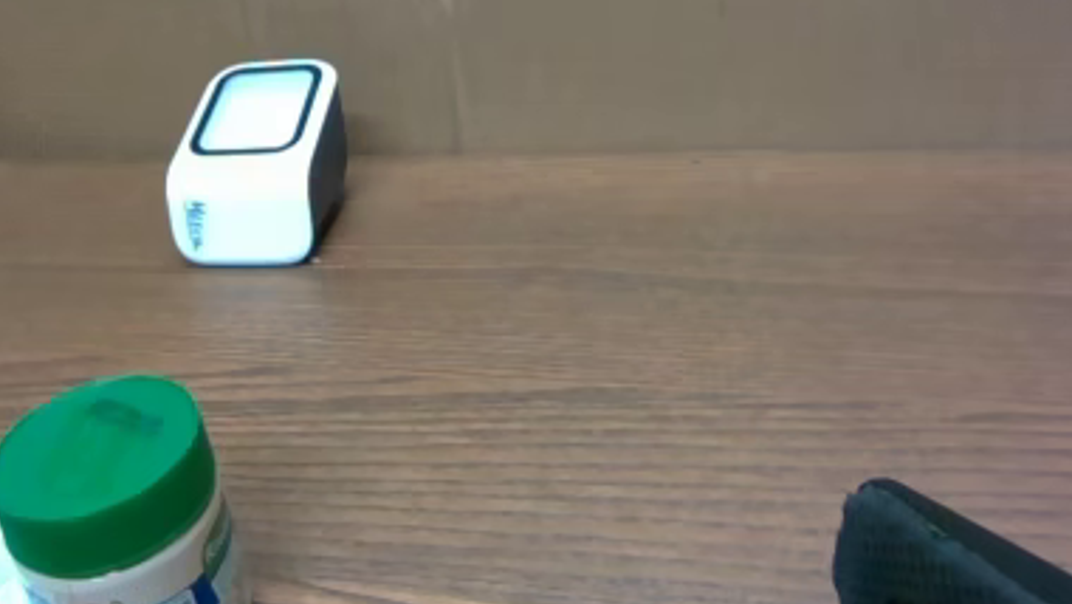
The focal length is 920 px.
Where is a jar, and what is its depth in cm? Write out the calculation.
Position in the image: (102, 475)
Opposite edges: (24, 575), (228, 507)
Size in pixels = sqrt((228 - 24)**2 + (575 - 507)**2) = 215 px
Physical size ~ 6.0 cm
Distance from the camera = focal length * physical size / size in pixels = 920 * 6.0 / 215 = 25.7 cm
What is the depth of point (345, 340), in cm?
46.0
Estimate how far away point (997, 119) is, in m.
0.55
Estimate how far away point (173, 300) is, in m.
0.52
